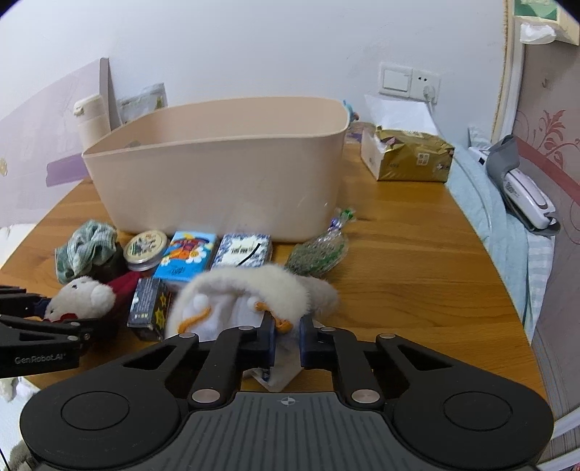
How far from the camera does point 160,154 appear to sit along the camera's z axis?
0.676 ft

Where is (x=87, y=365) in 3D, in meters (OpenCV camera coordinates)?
(-0.173, 0.096, 0.172)

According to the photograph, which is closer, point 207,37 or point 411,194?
point 411,194

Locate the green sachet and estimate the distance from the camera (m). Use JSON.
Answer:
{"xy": [319, 249], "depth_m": 0.226}

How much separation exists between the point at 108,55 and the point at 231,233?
0.805 metres

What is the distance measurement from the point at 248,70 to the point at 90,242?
2.009 ft

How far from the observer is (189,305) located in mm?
157

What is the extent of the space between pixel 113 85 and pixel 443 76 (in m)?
0.970

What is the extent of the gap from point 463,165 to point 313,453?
543mm

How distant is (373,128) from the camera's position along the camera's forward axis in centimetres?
38.8

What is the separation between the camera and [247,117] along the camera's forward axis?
1.196ft

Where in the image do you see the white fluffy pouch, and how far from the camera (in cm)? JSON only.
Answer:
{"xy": [250, 294], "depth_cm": 14.0}

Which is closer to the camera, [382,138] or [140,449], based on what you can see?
[140,449]

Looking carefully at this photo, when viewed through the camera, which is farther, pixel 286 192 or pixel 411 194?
pixel 411 194

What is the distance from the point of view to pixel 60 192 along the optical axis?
0.716 metres

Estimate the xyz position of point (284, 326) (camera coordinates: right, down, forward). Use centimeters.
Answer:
(-0.2, 3.3, 12.3)

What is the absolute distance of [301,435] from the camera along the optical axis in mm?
45

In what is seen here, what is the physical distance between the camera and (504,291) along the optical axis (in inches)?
8.60

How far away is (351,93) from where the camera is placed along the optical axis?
0.608 metres
